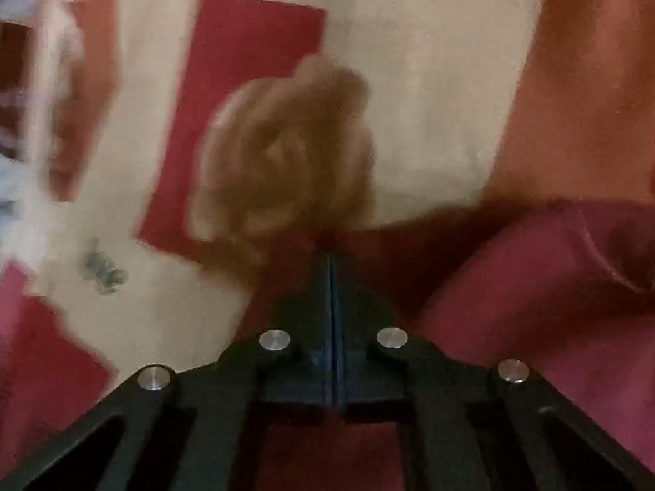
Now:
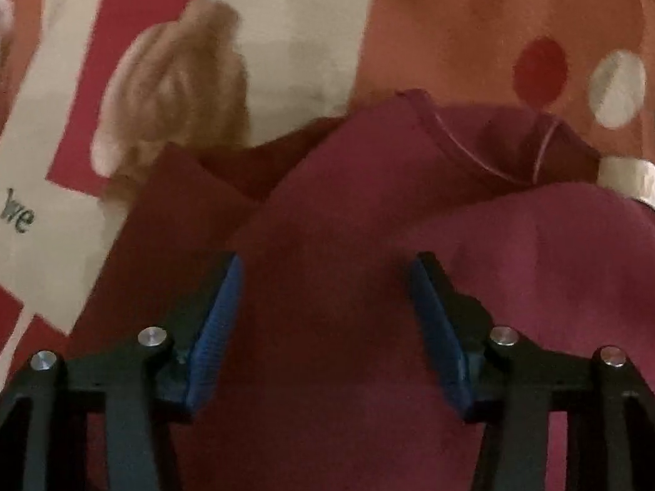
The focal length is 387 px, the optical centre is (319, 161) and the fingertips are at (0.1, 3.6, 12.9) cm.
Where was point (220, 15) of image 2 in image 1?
[343, 81]
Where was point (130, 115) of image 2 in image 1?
[232, 178]
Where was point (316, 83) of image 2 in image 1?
[450, 168]
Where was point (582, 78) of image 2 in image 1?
out of view
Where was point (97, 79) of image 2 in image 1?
[190, 132]
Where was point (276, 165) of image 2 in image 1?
[404, 254]
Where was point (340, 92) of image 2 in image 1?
[475, 180]
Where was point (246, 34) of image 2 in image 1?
[375, 107]
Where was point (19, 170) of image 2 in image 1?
[102, 220]
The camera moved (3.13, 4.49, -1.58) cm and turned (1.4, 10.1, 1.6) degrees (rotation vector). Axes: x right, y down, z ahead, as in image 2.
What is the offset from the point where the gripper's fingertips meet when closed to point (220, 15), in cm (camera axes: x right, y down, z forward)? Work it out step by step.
Same point in image 1: (343, 81)
Lens distortion: too large to triangulate
Depth: about 19.0 cm
Right of the camera: about -5.3 cm
Down from the camera: about -7.7 cm
Offset = (right, down, depth) - fingertips = (-5.3, -7.7, 19.0) - (0.1, 3.6, 12.9) = (-5.4, -11.3, 6.1) cm
If I closed now, would that point be between the fingertips? no
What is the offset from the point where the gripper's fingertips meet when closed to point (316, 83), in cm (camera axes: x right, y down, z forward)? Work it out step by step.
Same point in image 1: (450, 168)
Lens distortion: small
With the camera's turn undone = (450, 168) rotated by (-1.4, -10.1, -1.6) degrees = (378, 174)
Disparity in y = 174 - 83 = 91 px
Pixels from centre = 174 - 161 = 13 px
Depth = (focal length * move down - pixels from centre * move ahead) / disparity = (387 * 4.49 - 13 * (-1.58)) / 91 = (1737.63 - (-20.54)) / 91 = 1758.17 / 91 = 19.3 cm
Right of the camera = (x - centre x) * depth / focal length = (316 - 319) * 19.3 / 387 = -0.1 cm
Down from the camera = (y - centre y) * depth / focal length = (83 - 161) * 19.3 / 387 = -3.9 cm
Offset = (right, down, depth) - fingertips = (-0.1, -3.9, 19.3) - (0.1, 3.6, 12.9) = (-0.2, -7.5, 6.4) cm
If I closed now, would that point be between the fingertips? no
